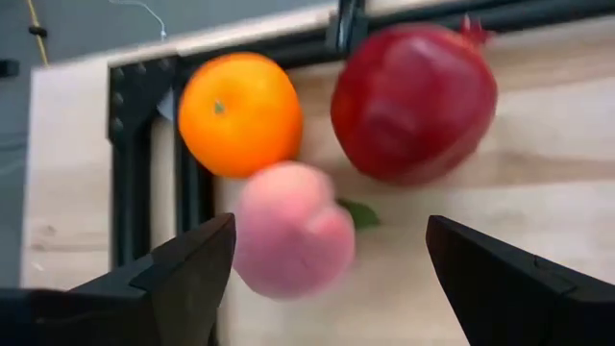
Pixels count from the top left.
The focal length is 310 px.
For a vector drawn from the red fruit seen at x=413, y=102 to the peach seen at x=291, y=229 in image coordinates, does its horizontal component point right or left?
Left.
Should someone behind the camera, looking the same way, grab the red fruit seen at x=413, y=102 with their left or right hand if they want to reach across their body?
Left.
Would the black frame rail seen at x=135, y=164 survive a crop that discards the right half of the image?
Yes.
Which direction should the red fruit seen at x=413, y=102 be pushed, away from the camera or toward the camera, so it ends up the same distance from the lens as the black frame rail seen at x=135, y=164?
Away from the camera.
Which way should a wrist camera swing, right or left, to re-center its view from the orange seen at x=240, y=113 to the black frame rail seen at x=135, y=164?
Left.
